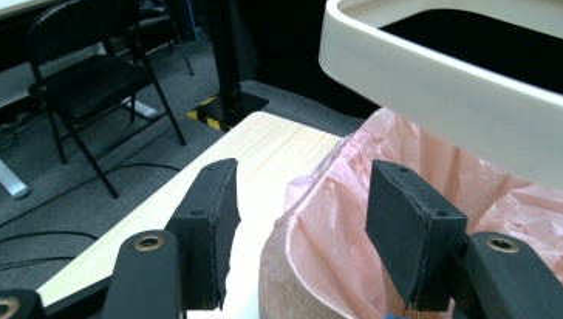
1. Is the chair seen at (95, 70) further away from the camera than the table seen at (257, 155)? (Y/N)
Y
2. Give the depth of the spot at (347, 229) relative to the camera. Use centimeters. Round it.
20 cm
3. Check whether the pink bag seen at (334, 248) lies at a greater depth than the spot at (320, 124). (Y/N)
N
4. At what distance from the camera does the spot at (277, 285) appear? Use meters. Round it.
0.16 m
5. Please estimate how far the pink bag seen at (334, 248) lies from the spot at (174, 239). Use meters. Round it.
0.13 m
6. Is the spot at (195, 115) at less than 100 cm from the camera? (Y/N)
N
